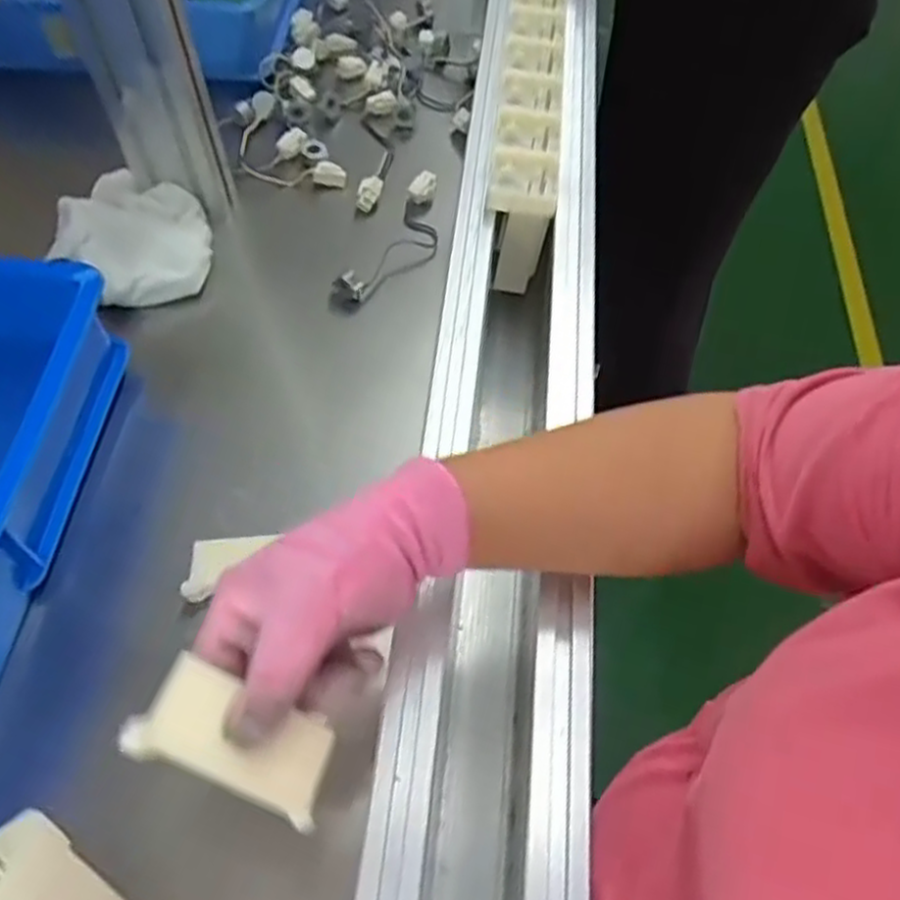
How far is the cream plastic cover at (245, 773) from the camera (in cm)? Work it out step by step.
Endpoints: (121, 726), (313, 809)
Physical span: about 8.1 cm
Span in pixels = sqrt((313 - 121)^2 + (809 - 726)^2) = 209 px
Focal length: about 770 px
Distance = focal length * physical span / span in pixels = 770 * 8.1 / 209 = 29.8 cm
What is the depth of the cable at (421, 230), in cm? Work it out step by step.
Endpoints: (436, 175), (335, 303)
Physical span: about 15.4 cm
Span in pixels = sqrt((436 - 335)^2 + (303 - 175)^2) = 163 px
Distance = focal length * physical span / span in pixels = 770 * 15.4 / 163 = 72.7 cm
